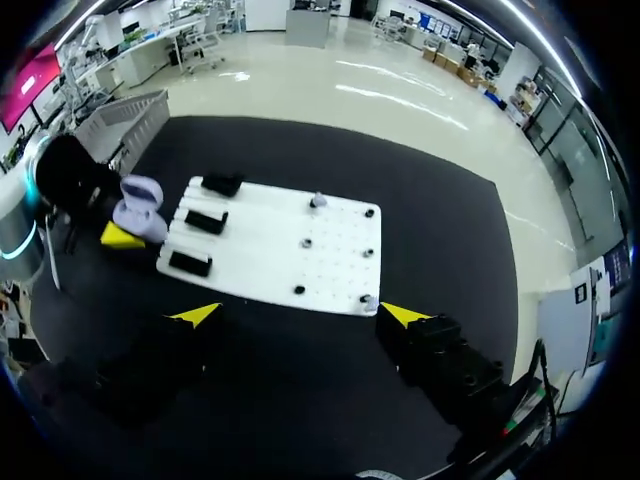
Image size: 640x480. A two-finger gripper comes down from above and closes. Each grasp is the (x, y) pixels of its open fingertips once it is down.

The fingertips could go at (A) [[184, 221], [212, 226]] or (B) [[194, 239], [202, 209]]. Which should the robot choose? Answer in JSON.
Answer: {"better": "B", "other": "finger_hits_object"}

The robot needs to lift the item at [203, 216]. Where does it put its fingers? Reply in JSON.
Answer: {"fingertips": [[205, 240], [214, 212]]}

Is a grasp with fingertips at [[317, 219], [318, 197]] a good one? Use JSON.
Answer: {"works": true}

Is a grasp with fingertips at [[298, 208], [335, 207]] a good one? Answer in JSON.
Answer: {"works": true}

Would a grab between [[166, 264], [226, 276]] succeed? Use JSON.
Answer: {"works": true}

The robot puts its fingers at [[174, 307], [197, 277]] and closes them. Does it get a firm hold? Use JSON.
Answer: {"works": false, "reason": "finger_hits_object"}

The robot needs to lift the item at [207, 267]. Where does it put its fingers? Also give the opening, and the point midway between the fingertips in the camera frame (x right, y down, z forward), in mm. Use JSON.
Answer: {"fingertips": [[190, 283], [199, 251]], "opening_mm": 43, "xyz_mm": [-141, 42, 235]}

